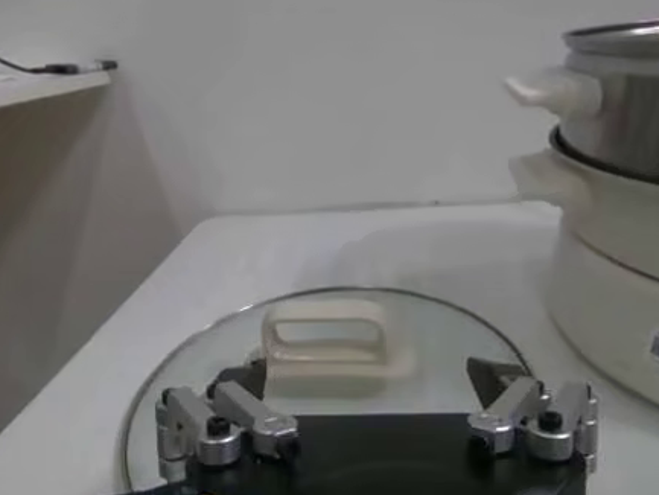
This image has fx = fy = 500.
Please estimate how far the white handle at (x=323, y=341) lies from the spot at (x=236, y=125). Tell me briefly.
The 3D distance between the white handle at (x=323, y=341) and the spot at (x=236, y=125) comes to 410 millimeters.
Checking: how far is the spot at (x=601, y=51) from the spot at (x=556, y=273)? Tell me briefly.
The straight-line distance between the spot at (x=601, y=51) and the spot at (x=556, y=273) is 171 millimeters.
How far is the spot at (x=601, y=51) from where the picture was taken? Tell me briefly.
From where the picture was taken, the spot at (x=601, y=51) is about 278 millimeters away.
